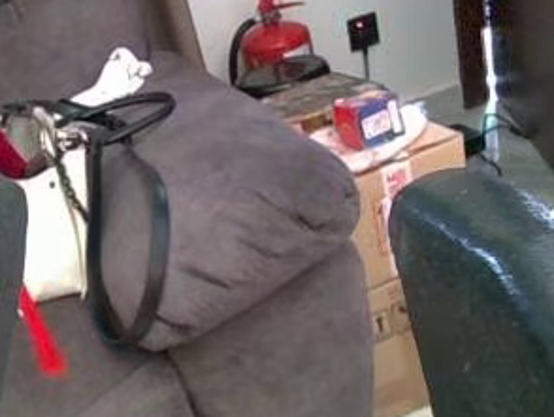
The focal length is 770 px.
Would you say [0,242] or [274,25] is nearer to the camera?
[0,242]

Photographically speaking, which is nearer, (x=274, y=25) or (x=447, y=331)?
(x=447, y=331)

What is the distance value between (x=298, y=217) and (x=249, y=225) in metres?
0.050

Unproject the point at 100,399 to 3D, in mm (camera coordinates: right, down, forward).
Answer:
(-186, 201, 795)

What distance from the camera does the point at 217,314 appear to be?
782 millimetres

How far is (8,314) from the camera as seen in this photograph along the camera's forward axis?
9.0 centimetres

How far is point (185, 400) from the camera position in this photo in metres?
0.839

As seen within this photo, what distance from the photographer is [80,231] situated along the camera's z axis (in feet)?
2.877

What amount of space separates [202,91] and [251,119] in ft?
0.533

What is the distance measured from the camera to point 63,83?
113.7 cm

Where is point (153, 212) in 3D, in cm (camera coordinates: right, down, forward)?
(-13.3, 0.5, 81.0)

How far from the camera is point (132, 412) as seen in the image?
80.2 centimetres

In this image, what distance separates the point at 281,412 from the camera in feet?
2.937

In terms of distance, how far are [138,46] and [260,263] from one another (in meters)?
0.576

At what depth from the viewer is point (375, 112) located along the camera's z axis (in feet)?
3.592

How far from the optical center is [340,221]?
2.653ft

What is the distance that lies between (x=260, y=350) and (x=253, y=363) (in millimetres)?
17

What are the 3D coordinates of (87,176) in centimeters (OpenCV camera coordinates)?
(-22.3, -3.7, 87.8)

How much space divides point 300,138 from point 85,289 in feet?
1.009

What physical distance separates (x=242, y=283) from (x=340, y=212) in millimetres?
126
